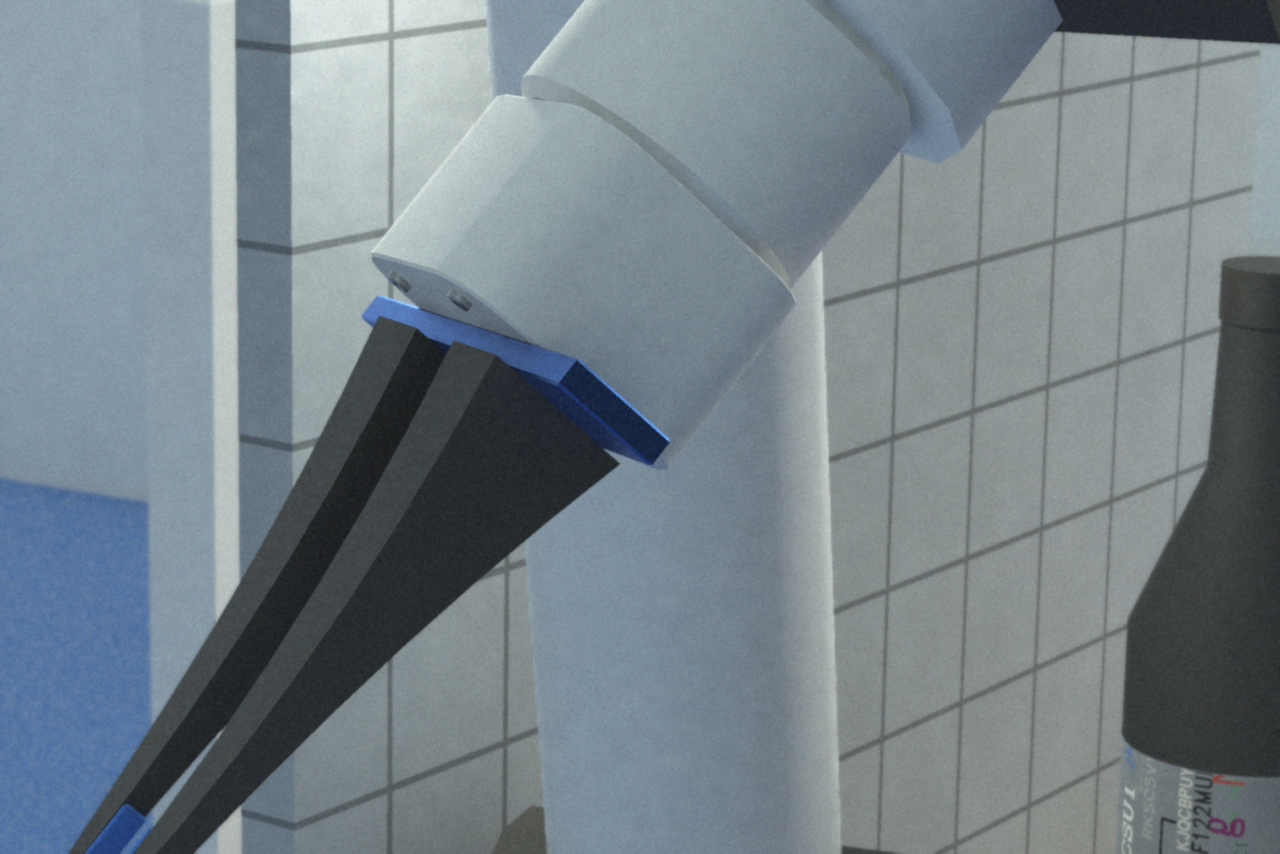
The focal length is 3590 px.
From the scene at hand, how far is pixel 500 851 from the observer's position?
1036mm

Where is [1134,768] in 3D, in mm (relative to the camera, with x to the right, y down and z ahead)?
(153, 106, 1114)

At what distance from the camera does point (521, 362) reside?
0.64 metres

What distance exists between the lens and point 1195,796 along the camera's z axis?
3.594ft

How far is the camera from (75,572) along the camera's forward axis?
5.15 meters

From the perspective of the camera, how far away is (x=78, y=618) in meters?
4.92

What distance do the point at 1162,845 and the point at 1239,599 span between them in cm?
8.2

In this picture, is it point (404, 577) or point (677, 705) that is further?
point (677, 705)

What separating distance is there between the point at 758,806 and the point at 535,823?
0.321ft

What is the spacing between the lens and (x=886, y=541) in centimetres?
126.1

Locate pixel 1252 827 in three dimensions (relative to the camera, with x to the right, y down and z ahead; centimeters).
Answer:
(18.6, 12.2, 109.2)

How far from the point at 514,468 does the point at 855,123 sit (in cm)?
9.1

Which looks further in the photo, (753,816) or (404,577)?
(753,816)

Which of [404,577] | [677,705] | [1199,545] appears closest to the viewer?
[404,577]

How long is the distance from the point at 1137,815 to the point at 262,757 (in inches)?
20.69

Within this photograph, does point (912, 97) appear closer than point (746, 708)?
Yes

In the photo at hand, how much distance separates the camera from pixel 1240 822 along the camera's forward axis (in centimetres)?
109.2

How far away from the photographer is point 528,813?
105.8 centimetres

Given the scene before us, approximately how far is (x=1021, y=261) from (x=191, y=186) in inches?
41.47

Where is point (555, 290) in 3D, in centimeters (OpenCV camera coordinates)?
(-1.5, -2.4, 64.3)

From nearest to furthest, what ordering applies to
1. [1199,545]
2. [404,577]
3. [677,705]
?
[404,577] → [677,705] → [1199,545]

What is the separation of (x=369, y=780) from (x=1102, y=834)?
478 mm

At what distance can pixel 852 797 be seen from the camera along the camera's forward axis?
1268mm
